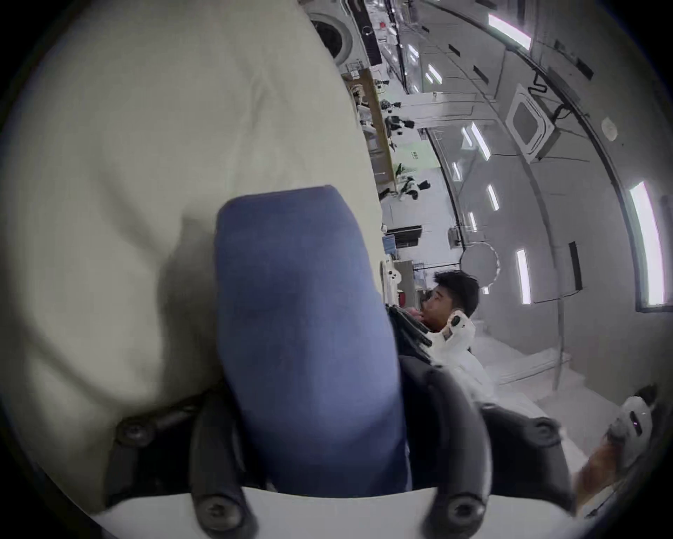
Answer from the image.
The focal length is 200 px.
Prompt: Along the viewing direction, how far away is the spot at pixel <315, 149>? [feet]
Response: Approximately 0.6 ft.

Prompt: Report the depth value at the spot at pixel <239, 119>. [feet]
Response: Approximately 0.3 ft.

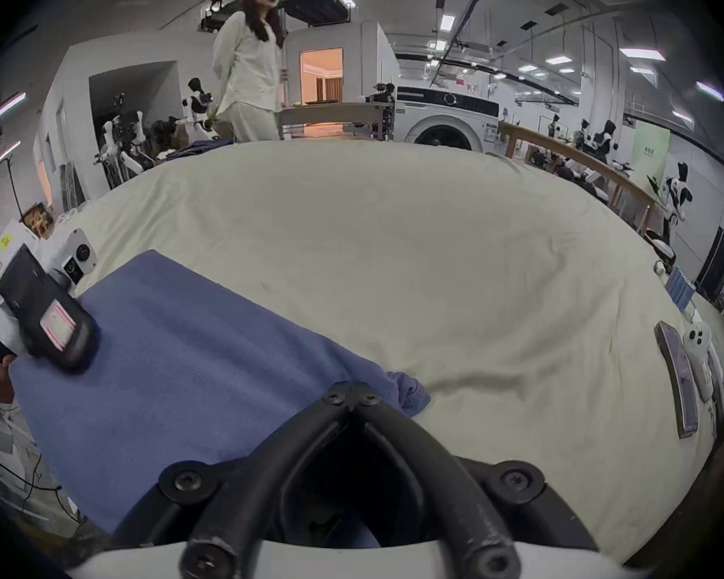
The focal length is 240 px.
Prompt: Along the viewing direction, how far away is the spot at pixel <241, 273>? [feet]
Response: Approximately 0.6 ft.

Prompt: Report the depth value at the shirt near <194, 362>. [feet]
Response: Approximately 0.4 ft.

